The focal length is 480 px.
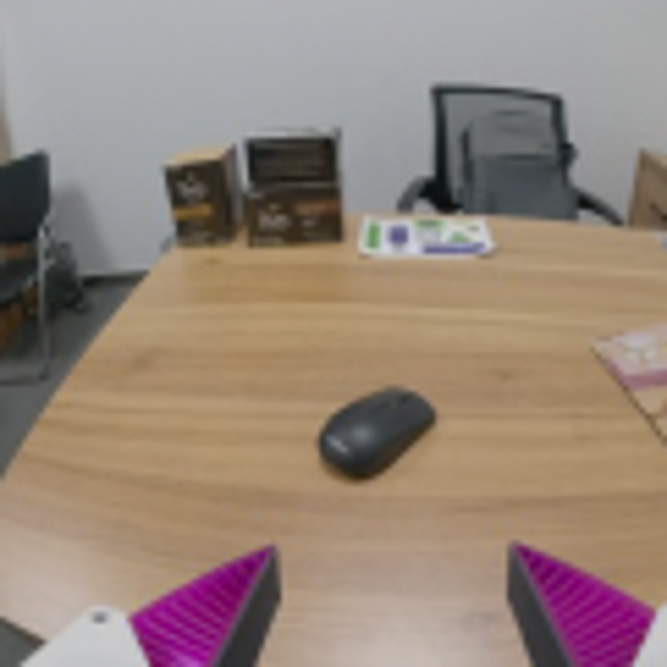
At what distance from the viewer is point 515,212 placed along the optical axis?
1225mm

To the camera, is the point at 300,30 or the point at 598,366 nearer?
the point at 598,366

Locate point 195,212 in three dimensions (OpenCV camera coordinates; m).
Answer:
(-0.221, -0.193, 0.728)

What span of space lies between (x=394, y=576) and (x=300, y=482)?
11.2 centimetres

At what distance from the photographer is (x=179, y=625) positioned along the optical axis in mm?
102

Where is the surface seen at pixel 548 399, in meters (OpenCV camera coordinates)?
(0.202, 0.061, 0.422)

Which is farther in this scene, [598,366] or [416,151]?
[416,151]

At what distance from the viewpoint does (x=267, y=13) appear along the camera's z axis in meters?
1.524

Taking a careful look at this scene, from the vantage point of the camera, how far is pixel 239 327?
0.564 meters

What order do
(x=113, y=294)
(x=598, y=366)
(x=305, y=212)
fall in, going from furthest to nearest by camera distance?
(x=113, y=294) > (x=305, y=212) > (x=598, y=366)

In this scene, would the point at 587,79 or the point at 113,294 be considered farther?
the point at 113,294

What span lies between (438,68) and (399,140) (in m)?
0.327

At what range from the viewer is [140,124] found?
1.825 meters

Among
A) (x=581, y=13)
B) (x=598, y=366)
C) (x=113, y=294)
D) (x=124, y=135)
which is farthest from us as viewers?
(x=113, y=294)

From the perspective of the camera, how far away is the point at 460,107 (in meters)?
1.321

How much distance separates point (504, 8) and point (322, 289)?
1.509 m

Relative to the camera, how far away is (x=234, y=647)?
0.325 feet

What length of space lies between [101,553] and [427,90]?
177.9 centimetres

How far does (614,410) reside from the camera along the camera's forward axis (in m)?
0.400

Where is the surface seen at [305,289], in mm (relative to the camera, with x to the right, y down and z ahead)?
(-36, -57, 623)

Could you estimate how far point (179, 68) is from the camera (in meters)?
1.678

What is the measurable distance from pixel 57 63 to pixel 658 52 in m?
2.562

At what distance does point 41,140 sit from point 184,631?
8.227ft
